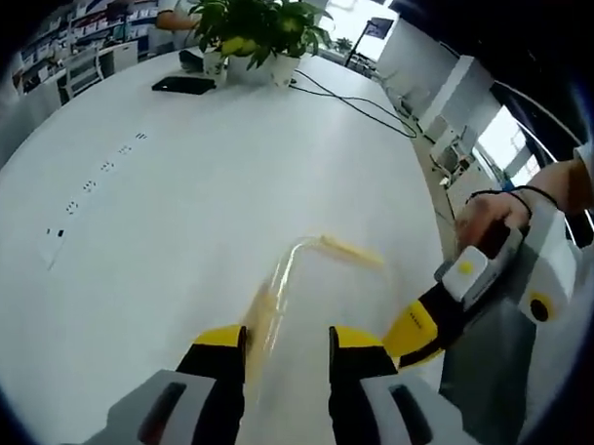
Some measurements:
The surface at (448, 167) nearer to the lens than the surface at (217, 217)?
No

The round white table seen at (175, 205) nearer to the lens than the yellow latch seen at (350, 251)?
Yes

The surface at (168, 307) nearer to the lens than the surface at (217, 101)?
Yes

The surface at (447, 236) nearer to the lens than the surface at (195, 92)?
No

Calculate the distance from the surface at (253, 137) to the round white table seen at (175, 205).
About 7.2 inches

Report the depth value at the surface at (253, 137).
About 12.9 inches

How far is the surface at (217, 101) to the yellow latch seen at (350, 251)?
About 16.1 inches

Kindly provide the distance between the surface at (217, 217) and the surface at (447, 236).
About 94.3 inches

